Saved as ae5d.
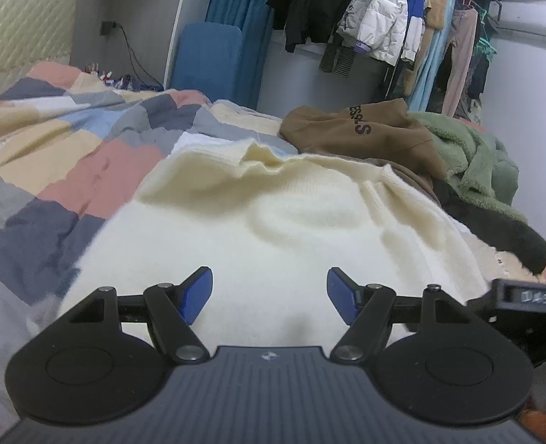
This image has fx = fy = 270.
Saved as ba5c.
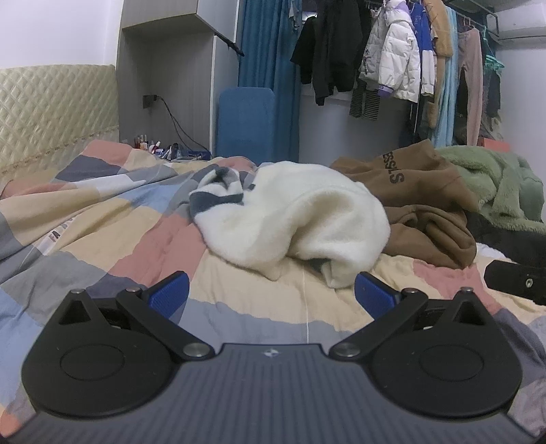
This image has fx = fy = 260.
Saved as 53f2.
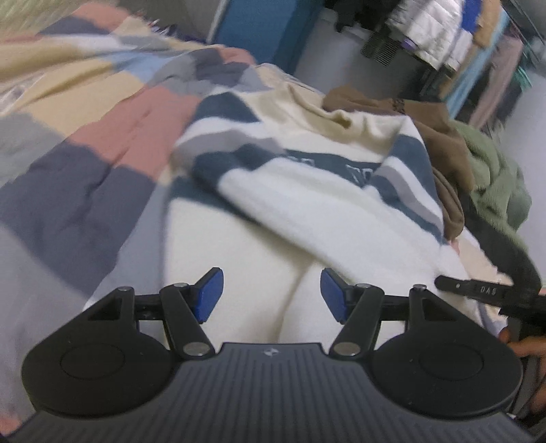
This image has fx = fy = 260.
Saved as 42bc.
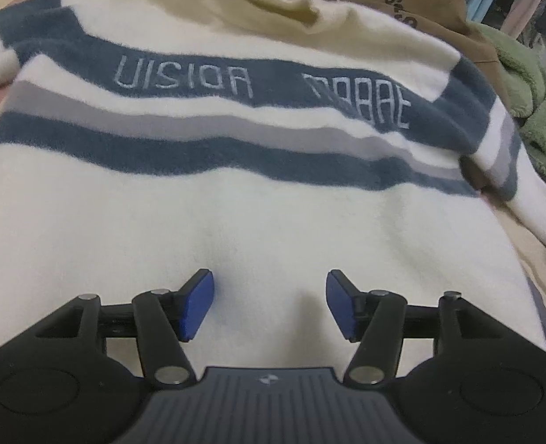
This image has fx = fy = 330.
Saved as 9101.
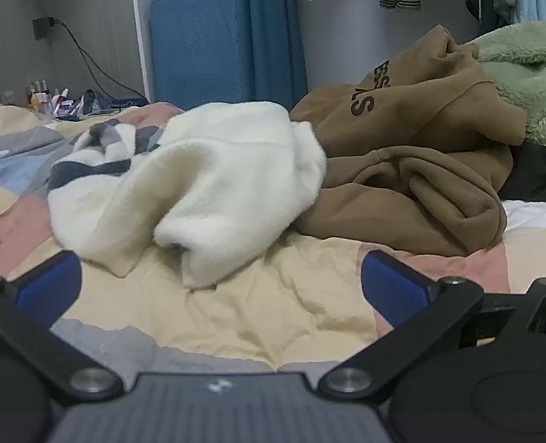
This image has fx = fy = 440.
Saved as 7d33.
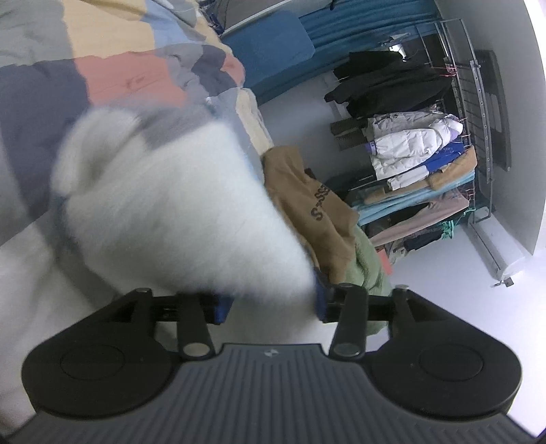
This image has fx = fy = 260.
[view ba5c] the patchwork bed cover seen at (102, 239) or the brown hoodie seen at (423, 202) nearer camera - The patchwork bed cover
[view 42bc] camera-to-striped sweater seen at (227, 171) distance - 21.6 centimetres
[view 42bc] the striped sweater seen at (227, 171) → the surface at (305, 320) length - 10.8 centimetres
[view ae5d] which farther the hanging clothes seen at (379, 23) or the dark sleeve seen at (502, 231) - The hanging clothes
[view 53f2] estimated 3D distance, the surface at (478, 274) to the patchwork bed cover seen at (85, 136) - 82.5 centimetres
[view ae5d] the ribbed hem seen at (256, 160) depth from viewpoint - 31.5 centimetres
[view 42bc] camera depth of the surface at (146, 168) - 20.0 centimetres
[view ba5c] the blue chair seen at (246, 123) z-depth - 160.9 centimetres
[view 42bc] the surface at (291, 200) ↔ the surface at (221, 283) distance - 8.5 centimetres
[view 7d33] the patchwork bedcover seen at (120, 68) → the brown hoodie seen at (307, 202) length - 60.9 centimetres
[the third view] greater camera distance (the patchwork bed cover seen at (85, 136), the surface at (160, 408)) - The patchwork bed cover seen at (85, 136)
